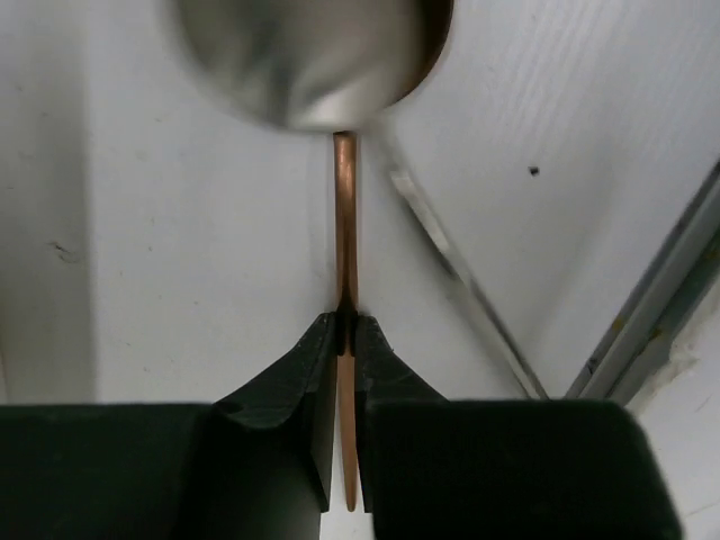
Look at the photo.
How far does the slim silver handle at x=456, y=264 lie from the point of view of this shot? approx. 137 millimetres
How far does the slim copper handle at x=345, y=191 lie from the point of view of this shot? approx. 125 millimetres
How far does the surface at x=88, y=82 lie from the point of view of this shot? approx. 115 millimetres
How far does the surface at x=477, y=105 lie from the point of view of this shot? approx. 115 millimetres
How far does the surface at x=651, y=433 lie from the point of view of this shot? approx. 163 millimetres
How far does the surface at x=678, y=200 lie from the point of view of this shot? approx. 125 millimetres
